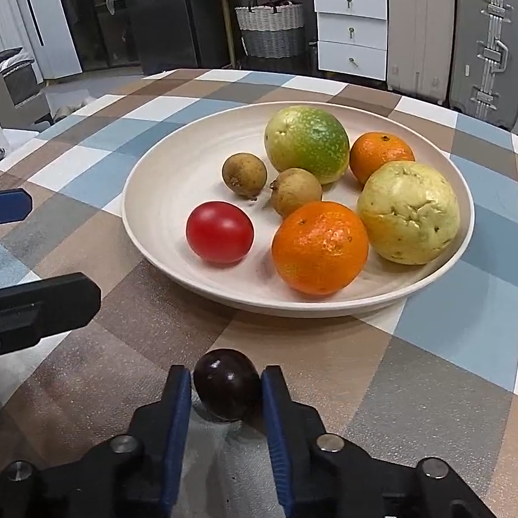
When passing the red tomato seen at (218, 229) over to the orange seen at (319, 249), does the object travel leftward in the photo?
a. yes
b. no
b. no
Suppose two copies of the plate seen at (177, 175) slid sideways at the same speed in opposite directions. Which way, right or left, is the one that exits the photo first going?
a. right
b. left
b. left
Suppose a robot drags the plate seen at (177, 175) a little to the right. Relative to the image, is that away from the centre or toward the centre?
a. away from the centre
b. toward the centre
b. toward the centre
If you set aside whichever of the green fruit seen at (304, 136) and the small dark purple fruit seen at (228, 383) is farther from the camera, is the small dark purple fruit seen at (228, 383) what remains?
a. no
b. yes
b. yes
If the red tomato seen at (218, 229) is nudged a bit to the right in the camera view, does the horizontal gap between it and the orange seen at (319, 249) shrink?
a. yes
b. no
a. yes
